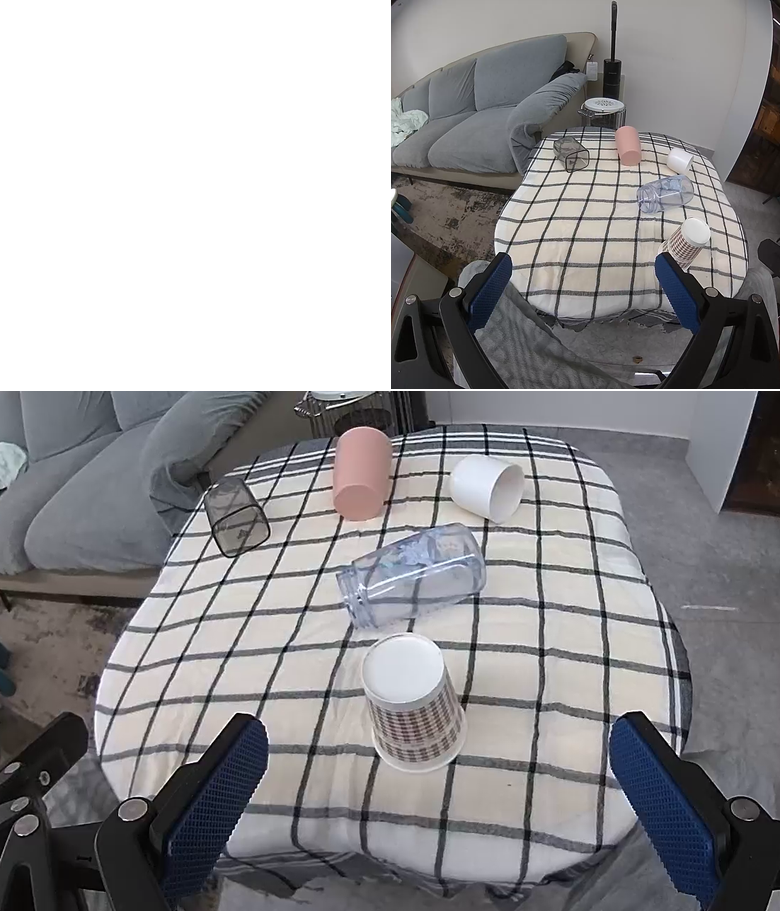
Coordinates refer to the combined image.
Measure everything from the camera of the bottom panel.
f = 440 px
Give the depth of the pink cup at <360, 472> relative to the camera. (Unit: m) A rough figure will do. 0.49 meters
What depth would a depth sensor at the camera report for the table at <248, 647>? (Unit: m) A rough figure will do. 0.41 meters
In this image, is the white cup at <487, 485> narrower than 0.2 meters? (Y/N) Y
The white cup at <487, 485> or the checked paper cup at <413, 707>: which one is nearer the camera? The checked paper cup
